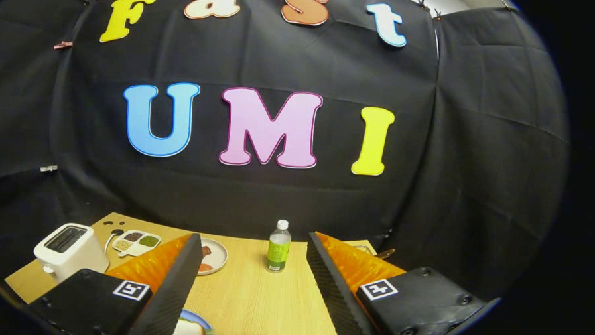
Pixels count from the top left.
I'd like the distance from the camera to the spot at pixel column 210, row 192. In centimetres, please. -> 78
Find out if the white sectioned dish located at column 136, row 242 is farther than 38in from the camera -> No
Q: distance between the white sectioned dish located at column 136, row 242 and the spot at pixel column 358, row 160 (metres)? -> 0.90
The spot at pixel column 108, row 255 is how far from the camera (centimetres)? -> 45
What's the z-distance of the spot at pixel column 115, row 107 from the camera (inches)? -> 25
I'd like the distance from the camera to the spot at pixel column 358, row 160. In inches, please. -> 33
